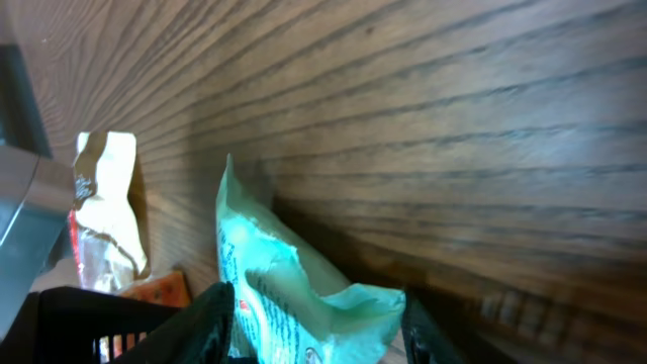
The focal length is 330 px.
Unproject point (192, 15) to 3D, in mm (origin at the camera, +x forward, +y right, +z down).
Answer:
(142, -56, -72)

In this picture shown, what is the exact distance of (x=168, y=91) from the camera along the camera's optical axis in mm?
175

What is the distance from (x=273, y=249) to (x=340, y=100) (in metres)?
0.049

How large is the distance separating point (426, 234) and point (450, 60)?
4.4 centimetres

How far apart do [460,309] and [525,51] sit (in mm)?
64

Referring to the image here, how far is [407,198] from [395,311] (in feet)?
0.099

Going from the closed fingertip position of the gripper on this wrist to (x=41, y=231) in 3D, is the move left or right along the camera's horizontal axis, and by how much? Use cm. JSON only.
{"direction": "left", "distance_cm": 7.8}

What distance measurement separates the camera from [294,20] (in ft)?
0.338

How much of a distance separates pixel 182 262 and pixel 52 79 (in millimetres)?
308

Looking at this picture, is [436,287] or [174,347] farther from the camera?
[436,287]

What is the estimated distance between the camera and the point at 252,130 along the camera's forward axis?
131mm

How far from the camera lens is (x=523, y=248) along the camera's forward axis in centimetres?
7.3

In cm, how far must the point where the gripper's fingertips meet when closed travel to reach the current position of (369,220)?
2.8

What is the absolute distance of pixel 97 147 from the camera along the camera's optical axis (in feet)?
0.851

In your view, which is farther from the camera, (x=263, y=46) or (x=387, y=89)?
(x=263, y=46)

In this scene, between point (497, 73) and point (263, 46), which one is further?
point (263, 46)

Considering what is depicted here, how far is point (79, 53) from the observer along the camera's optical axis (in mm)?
270

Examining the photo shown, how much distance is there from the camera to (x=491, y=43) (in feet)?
0.222

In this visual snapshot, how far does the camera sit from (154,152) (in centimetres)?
20.8

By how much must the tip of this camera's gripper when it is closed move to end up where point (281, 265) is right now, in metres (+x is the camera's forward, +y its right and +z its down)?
(0.003, -0.012, -0.009)

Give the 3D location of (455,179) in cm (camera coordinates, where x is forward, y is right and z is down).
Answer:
(8.0, 3.3, 0.0)

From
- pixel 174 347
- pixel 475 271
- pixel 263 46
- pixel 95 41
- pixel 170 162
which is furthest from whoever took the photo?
pixel 95 41

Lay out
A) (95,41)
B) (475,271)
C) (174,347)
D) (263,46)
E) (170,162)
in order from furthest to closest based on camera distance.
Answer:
(95,41) > (170,162) > (263,46) > (475,271) > (174,347)

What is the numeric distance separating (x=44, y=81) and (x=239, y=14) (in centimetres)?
41.7

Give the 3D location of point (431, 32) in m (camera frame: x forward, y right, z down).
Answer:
(0.076, 0.026, -0.034)

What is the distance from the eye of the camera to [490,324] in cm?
8.2

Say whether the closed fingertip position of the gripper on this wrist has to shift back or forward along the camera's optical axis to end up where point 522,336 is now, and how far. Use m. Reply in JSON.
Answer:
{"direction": "back", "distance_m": 0.018}
